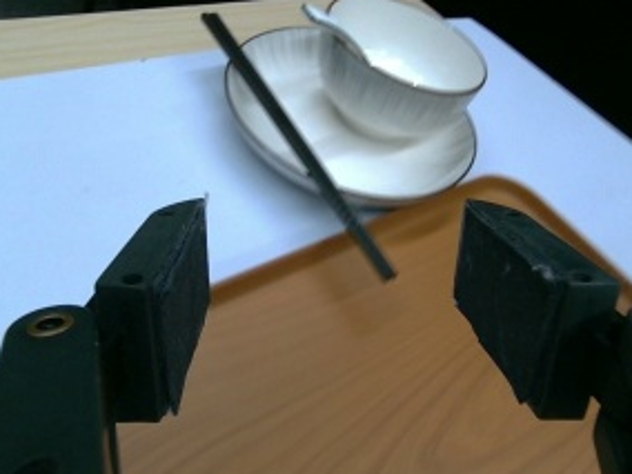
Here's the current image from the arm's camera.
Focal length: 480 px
camera to the bare wooden tray at (332, 392) distance pls
(in cm) Just the number.

23

How much distance separates the camera from the white bowl at (403, 63) in cm? Just the number.

36

Under 20 cm from the camera, the white plate at (354, 154)? Write 1 for yes and 0 for no.

0

How far would I have to move to get from the white bowl at (403, 63) to the white plate at (354, 154) in a straight line in cm? Just the number.

9

Find the distance between the black chopstick at (299, 141) and the camera. (in cm) Just the number.

29

Distance of the black chopstick at (299, 141) relative to the surface at (245, 381) in cm? Just the number.

14

What distance is the surface at (608, 470) from the camera at in cm? Just the number.

7

So how far is the bare wooden tray at (332, 392) from the surface at (388, 248) in cm? Just the number.

10

